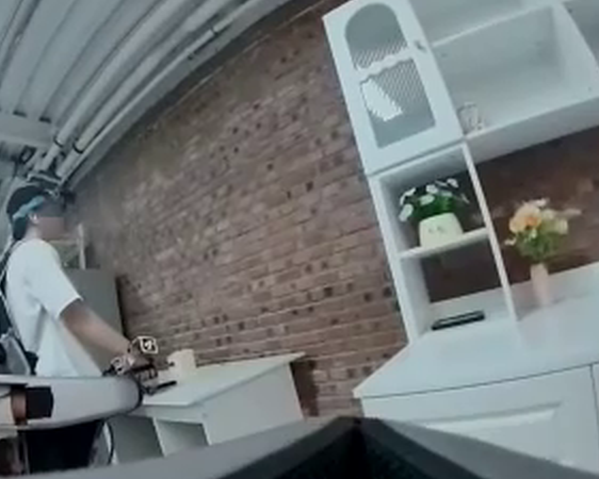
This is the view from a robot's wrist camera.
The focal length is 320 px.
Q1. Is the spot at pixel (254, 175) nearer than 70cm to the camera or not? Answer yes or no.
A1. No.

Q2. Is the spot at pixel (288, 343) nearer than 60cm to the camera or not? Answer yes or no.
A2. No.

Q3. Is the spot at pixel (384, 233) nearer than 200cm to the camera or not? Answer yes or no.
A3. Yes.

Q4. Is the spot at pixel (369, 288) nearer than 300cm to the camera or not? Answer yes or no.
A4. Yes.

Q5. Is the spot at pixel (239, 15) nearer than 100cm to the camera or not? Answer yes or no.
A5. No.

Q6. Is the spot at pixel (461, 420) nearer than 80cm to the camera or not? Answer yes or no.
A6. Yes.

